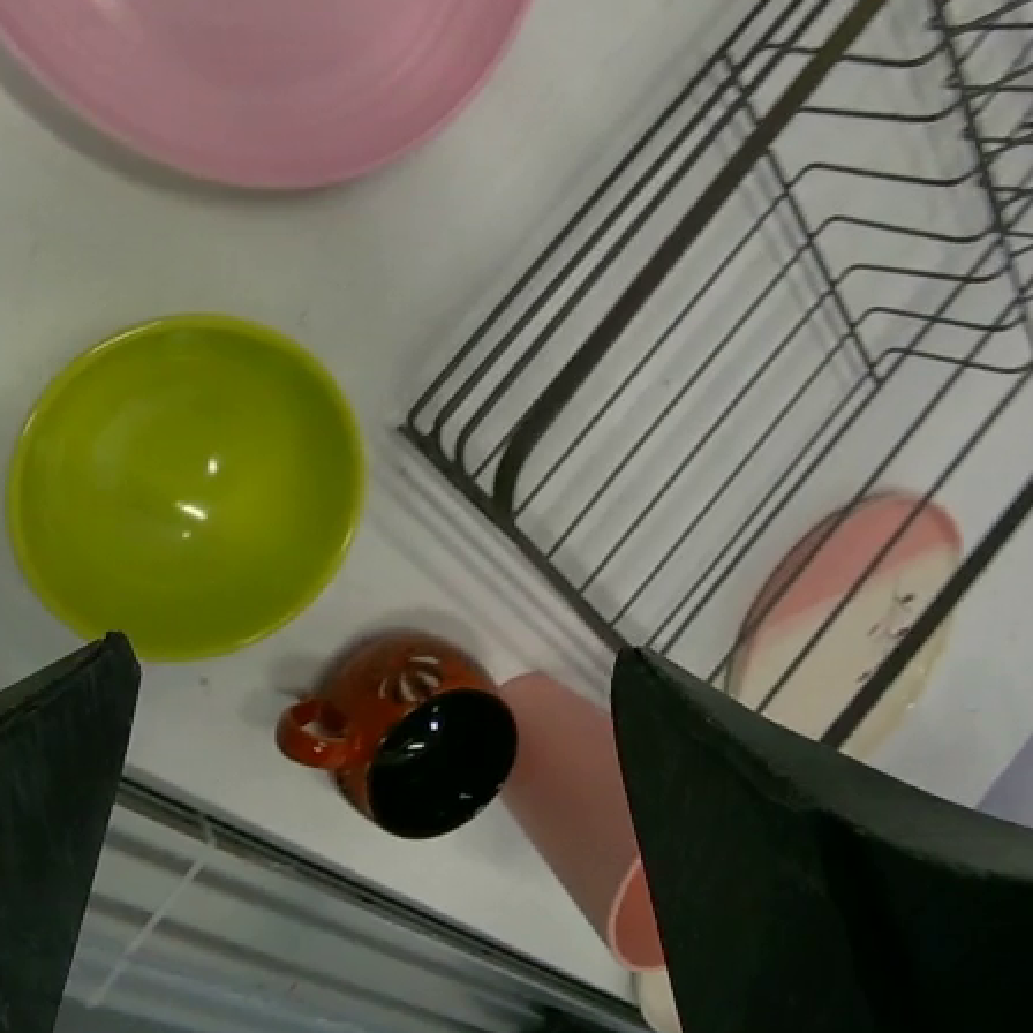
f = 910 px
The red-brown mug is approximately 8.9 centimeters in width.
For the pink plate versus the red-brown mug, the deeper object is the red-brown mug.
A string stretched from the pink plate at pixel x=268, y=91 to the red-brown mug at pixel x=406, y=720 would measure 23.0 centimeters.
